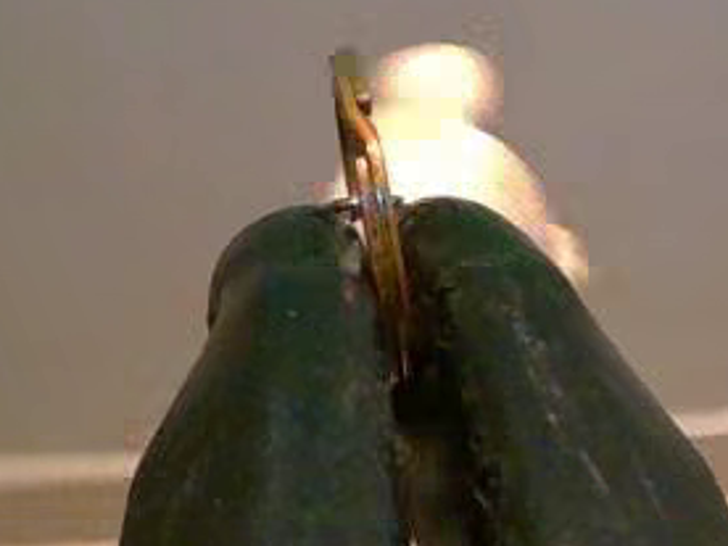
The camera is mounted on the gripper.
distance from camera to the surface at (x=462, y=302)?
7.5 cm
I'd like to know the distance between the surface at (x=465, y=404) and the surface at (x=394, y=275).
1.6 cm
Give me the direct distance from the surface at (x=273, y=257) to the surface at (x=357, y=233).
0.9 cm
